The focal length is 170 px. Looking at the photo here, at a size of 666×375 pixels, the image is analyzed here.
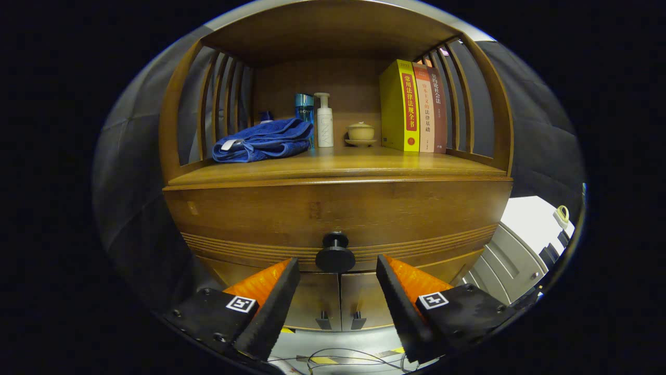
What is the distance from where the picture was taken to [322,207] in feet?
0.549

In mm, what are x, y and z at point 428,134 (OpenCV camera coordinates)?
(224, -154, 348)

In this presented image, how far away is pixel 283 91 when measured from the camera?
1.484 ft

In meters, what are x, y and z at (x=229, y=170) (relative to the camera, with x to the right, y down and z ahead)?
(-0.145, -0.029, 0.188)

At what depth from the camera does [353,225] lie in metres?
0.175

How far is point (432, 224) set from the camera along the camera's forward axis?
0.179 meters

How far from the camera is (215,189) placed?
15.8 centimetres

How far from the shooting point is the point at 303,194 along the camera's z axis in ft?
0.533

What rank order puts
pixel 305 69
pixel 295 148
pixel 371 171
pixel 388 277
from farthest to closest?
pixel 305 69
pixel 295 148
pixel 371 171
pixel 388 277

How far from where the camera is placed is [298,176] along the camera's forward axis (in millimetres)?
160

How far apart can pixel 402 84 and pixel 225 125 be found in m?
0.478

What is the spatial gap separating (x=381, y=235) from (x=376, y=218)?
1.06 inches

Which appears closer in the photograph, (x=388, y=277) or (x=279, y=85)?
(x=388, y=277)

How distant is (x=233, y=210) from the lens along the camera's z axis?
6.58 inches

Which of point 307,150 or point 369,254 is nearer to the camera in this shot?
point 369,254

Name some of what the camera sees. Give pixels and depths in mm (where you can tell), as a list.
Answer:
- blue towel (263, 140): 253 mm
- countertop (338, 162)
- drawer (333, 219): 172 mm

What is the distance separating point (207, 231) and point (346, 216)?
7.78 inches

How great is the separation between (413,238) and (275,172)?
181mm
